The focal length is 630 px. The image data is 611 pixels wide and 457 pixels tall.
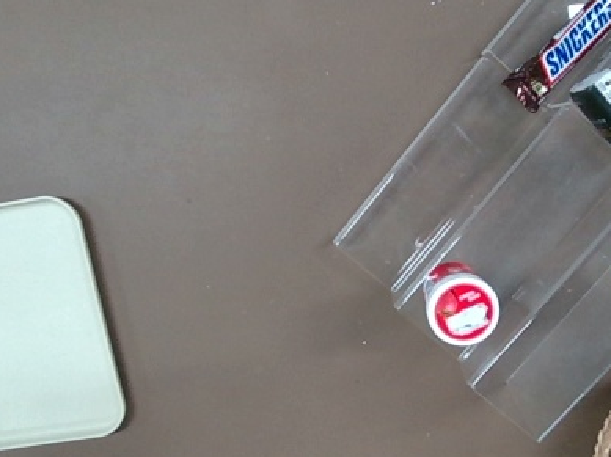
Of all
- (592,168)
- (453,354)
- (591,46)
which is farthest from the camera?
(453,354)

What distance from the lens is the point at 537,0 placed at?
0.56m

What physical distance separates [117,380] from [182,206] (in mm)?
197

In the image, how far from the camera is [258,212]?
627 millimetres

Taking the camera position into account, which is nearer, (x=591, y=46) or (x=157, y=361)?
(x=591, y=46)

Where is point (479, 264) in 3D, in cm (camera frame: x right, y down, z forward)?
(17.2, 3.5, 60.2)

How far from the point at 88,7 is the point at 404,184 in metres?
0.34

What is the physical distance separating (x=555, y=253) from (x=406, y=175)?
16.6cm

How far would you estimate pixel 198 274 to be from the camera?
0.64 metres

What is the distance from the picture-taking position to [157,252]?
647mm

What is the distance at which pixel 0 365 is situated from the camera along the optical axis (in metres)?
0.69

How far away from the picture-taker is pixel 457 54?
1.906 ft

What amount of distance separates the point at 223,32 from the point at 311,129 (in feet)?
0.39

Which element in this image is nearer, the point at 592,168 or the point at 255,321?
the point at 592,168

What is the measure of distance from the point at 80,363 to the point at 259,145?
11.57 inches

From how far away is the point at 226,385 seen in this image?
65.4 cm

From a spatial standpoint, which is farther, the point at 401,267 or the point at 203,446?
the point at 203,446

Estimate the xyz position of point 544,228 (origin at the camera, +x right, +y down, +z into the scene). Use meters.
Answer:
(0.233, -0.001, 0.589)

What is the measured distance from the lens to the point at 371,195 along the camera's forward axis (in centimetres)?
60.6

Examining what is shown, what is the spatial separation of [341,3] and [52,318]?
42.4 centimetres

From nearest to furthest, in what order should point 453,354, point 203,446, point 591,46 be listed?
1. point 591,46
2. point 453,354
3. point 203,446

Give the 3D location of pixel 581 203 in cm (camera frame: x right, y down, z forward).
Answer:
(26.7, -2.5, 58.0)

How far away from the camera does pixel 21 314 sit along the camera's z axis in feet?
2.21
